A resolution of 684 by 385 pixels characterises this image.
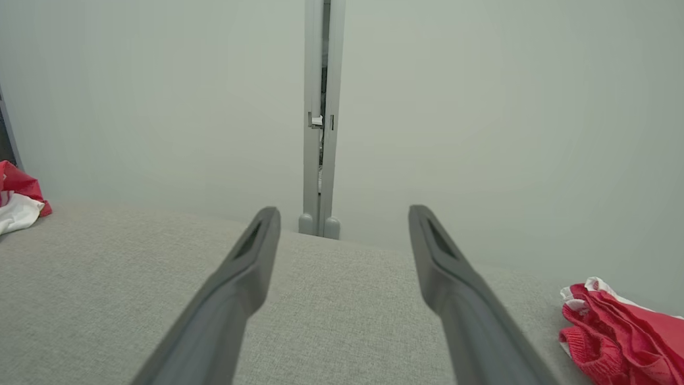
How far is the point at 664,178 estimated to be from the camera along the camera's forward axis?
25.55 inches

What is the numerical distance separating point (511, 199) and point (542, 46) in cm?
31.2

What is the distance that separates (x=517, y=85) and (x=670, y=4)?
0.905 feet

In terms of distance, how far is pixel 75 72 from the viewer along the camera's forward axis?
83.2 cm

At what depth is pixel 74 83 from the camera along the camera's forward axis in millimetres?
845

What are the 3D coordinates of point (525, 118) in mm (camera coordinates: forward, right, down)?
(663, 370, -150)

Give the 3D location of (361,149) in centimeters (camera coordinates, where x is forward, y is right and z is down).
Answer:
(75.6, 4.4, -9.9)

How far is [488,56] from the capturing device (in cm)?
63.8

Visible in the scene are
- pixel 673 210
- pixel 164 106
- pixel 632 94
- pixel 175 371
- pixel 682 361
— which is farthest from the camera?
pixel 164 106

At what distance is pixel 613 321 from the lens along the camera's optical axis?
0.29m

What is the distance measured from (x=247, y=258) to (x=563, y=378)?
33.0 centimetres

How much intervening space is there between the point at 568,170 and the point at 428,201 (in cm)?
29.0

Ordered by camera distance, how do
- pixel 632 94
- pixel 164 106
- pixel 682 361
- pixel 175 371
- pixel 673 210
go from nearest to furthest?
pixel 175 371 < pixel 682 361 < pixel 632 94 < pixel 673 210 < pixel 164 106

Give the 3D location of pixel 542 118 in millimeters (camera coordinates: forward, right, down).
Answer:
(657, 402, -149)

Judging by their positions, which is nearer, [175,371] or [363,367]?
[175,371]

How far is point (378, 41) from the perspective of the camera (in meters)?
0.67

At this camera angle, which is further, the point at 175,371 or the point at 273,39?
the point at 273,39

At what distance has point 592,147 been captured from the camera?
657mm

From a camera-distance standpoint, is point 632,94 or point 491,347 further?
point 632,94

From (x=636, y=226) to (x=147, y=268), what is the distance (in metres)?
0.92

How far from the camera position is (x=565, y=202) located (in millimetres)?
705

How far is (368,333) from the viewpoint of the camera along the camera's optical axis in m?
0.31

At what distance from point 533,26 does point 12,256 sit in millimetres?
894
